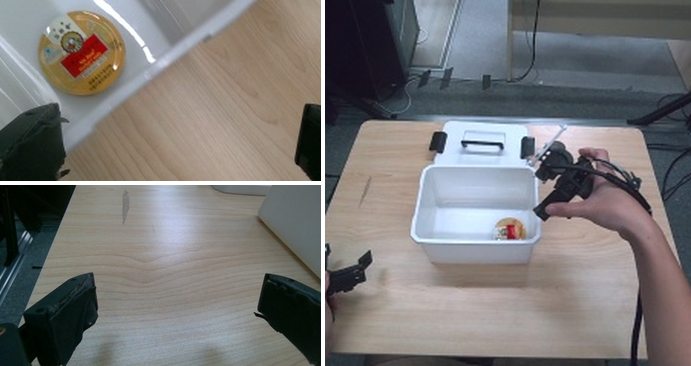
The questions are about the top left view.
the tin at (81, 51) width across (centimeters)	7
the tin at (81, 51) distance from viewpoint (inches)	9
